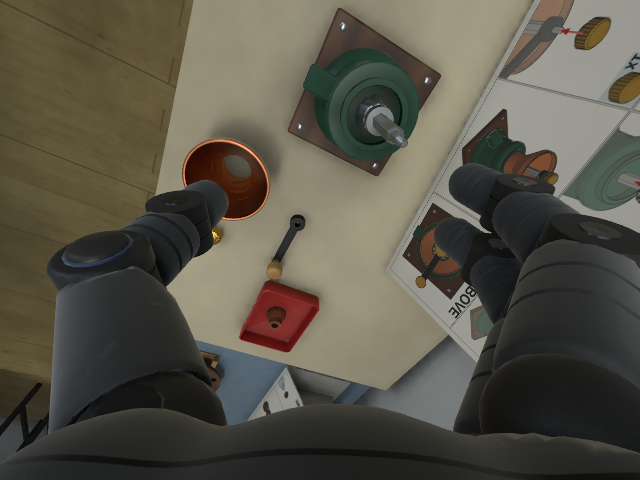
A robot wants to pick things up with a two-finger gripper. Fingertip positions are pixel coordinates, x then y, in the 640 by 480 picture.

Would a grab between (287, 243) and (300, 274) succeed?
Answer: No

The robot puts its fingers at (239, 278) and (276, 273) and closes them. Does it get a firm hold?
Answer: No

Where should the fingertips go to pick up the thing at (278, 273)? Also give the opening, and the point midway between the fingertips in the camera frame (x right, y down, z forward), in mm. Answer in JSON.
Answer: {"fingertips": [[262, 260], [289, 264]], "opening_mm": 47, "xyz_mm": [-75, 39, 474]}

